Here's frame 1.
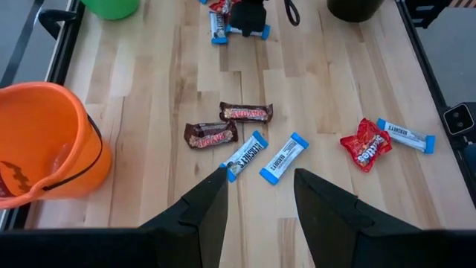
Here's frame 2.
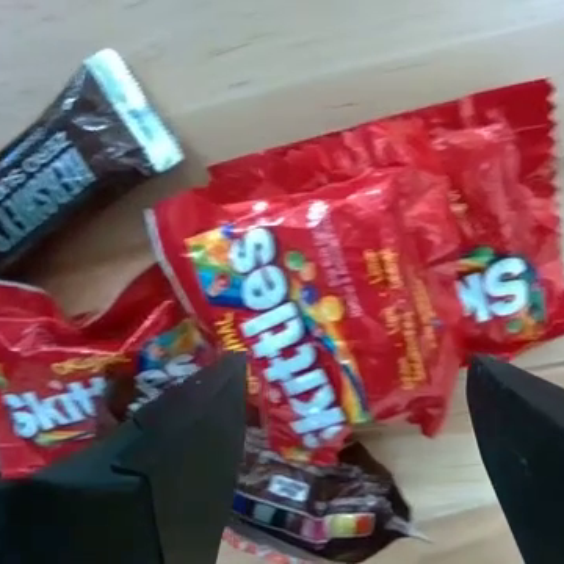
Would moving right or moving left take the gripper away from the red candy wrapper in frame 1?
Left.

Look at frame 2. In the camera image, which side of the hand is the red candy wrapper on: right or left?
Left.

